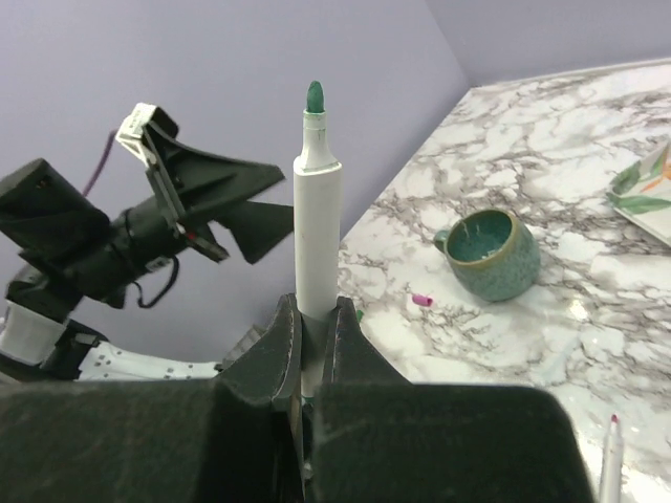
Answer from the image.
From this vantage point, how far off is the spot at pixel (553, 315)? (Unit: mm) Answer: 468
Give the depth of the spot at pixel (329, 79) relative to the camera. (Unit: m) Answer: 0.80
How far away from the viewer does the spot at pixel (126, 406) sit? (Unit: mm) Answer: 33
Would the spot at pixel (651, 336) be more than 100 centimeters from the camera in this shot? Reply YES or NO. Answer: NO
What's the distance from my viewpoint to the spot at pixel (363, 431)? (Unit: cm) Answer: 3
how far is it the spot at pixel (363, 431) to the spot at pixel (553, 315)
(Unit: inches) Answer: 20
